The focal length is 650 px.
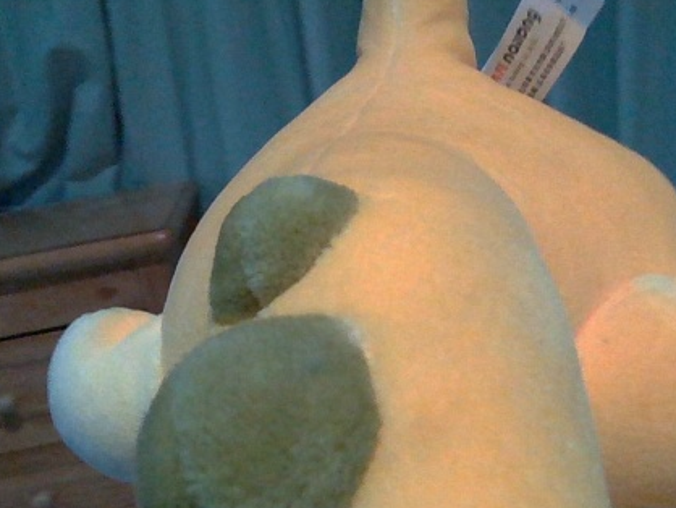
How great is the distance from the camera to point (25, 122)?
1013mm

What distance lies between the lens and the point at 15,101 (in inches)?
39.77

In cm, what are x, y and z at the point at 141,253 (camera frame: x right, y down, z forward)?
(-22.6, 0.0, 74.7)

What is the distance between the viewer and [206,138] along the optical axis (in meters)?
1.019

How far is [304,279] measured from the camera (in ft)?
0.225

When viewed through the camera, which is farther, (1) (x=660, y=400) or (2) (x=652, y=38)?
(2) (x=652, y=38)

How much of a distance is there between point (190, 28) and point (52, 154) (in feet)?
0.970

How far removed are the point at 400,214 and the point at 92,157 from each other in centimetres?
104.7

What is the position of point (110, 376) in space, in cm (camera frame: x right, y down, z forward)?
(-5.1, 2.8, 14.3)

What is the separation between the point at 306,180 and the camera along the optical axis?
73mm

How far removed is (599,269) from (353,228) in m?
0.061

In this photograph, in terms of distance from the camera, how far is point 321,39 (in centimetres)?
95.6

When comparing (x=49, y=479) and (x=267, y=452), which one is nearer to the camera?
(x=267, y=452)

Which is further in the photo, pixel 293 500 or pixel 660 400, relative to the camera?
pixel 660 400

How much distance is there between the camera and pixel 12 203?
104.7 centimetres

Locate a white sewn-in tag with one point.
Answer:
(537,41)

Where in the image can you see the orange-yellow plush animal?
(473, 403)

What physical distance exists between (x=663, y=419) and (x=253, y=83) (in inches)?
37.77

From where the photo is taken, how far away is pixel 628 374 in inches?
4.13
